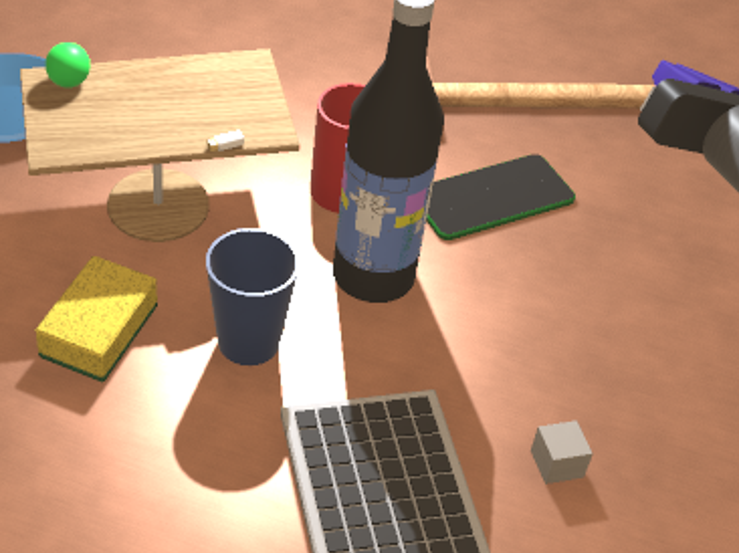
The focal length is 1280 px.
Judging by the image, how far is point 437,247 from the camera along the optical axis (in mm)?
1207

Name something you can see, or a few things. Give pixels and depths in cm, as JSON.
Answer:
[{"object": "sponge", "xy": [97, 317], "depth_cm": 105.8}]

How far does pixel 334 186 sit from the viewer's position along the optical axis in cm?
120.2

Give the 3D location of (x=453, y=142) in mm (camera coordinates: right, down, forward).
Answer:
(84, -137, 1313)

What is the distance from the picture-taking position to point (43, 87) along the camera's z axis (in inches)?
44.04

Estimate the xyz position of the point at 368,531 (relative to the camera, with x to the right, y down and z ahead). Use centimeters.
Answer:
(-0.1, 19.1, 96.8)

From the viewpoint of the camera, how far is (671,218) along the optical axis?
1.265m

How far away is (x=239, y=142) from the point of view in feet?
3.554

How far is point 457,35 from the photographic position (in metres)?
1.441

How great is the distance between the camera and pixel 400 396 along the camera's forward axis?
106.3 cm

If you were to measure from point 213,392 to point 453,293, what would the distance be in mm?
245

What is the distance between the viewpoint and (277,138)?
43.37 inches
